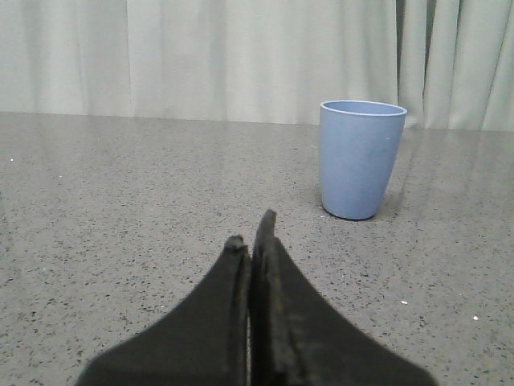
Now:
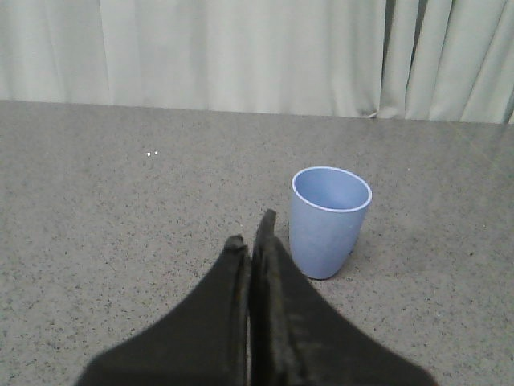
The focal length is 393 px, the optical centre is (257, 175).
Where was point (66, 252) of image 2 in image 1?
[79, 198]
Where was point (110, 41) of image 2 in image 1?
[135, 52]
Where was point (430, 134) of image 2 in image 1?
[453, 136]
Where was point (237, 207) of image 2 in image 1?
[259, 174]
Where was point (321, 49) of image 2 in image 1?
[336, 56]
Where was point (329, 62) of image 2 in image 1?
[345, 69]
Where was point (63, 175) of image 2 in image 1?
[81, 154]
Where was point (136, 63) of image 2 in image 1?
[158, 74]
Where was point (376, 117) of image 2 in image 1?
hidden
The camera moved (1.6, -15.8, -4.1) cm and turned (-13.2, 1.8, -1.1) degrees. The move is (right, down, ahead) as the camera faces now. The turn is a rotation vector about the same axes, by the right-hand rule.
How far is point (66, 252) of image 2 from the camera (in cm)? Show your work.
In image 1: (79, 198)
Lens distortion: small
With the camera's turn undone = (79, 198) rotated by (13.2, -1.8, 1.1) degrees = (62, 103)
Parallax in y = 103 - 252 = -149 px
Pixels from centre = 103 - 175 = -72 px
Depth = (focal length × move down - pixels from centre × move ahead) / parallax = (393 × (-15.8) - (-72) × (-4.1)) / (-149) = (-6209.4 - 295.2) / (-149) = -6504.6 / (-149) = 43.7 cm
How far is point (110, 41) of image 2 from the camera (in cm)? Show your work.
In image 1: (135, 52)
Lens distortion: small
With the camera's turn undone = (135, 52) rotated by (13.2, -1.8, 1.1) degrees = (111, -62)
Parallax in y = -62 - 41 = -103 px
Pixels from centre = -62 - 175 = -237 px
Depth = (focal length × move down - pixels from centre × move ahead) / parallax = (393 × (-15.8) - (-237) × (-4.1)) / (-103) = (-6209.4 - 971.7) / (-103) = -7181.1 / (-103) = 69.7 cm
